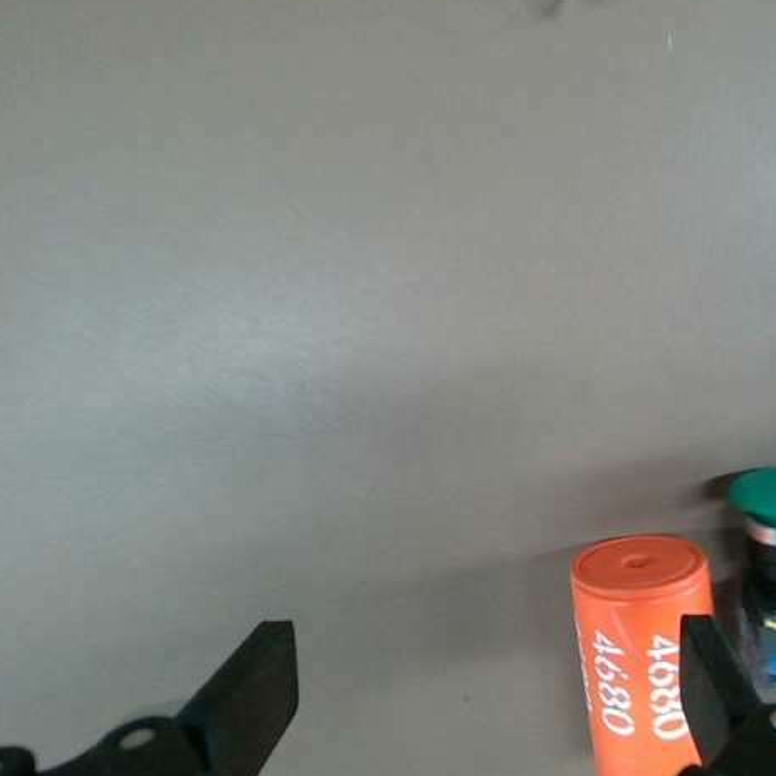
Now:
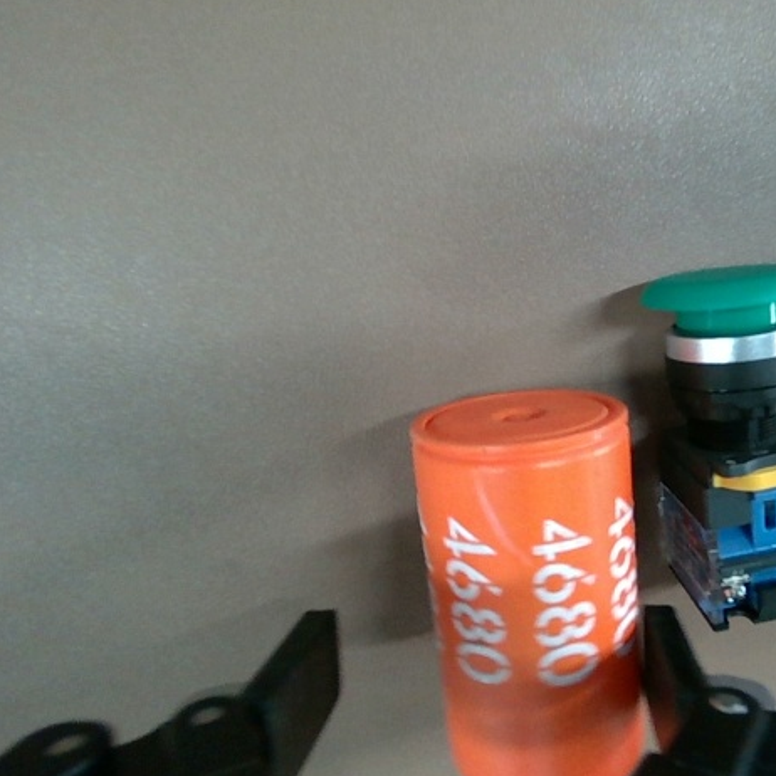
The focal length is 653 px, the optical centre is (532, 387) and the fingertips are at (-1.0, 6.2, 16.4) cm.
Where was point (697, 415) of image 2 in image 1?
[761, 574]
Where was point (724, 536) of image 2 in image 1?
[774, 659]
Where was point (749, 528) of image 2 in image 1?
out of view
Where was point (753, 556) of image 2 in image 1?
out of view
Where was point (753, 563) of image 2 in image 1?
out of view
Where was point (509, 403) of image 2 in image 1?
[633, 549]
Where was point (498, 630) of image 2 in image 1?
[626, 700]
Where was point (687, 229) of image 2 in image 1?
[770, 440]
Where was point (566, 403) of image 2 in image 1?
[669, 553]
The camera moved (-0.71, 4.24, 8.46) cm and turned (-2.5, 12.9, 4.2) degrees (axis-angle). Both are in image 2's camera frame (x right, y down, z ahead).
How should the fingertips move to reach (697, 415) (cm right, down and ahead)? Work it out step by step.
Match in image 1: (761, 574)
Lens distortion: small
Without the rotation = (761, 574) rotated by (2.5, -12.9, -4.2) degrees = (615, 524)
Disparity in y = 524 - 415 = 109 px
Pixels from centre = 524 - 387 = 137 px
Depth = (focal length × move down - pixels from centre × move ahead) / disparity = (653 × 4.24 - 137 × 8.46) / 109 = (2768.72 - 1159.02) / 109 = 1609.7 / 109 = 14.8 cm
Right of the camera = (x - centre x) × depth / focal length = (697 - 532) × 14.8 / 653 = 3.7 cm
Down from the camera = (y - centre y) × depth / focal length = (415 - 387) × 14.8 / 653 = 0.6 cm
From the fingertips = (right, down, depth) - fingertips = (3.7, 0.6, 14.8) - (-1.0, 6.2, 16.4) = (4.7, -5.6, -1.6) cm
Between the fingers? no
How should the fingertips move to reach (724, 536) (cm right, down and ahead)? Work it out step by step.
Match in image 1: (774, 659)
Lens distortion: small
Without the rotation = (774, 659) rotated by (2.5, -12.9, -4.2) degrees = (631, 600)
Disparity in x = 631 - 724 = -93 px
Pixels from centre = 631 - 532 = 99 px
Depth = (focal length × move right - pixels from centre × move ahead) / disparity = (653 × (-0.71) - 99 × 8.46) / (-93) = (-463.63 - 837.54) / (-93) = -1301.17 / (-93) = 14.0 cm
Right of the camera = (x - centre x) × depth / focal length = (724 - 532) × 14.0 / 653 = 4.1 cm
Down from the camera = (y - centre y) × depth / focal length = (536 - 387) × 14.0 / 653 = 3.2 cm
From the fingertips = (right, down, depth) - fingertips = (4.1, 3.2, 14.0) - (-1.0, 6.2, 16.4) = (5.1, -3.0, -2.4) cm
Between the fingers? no
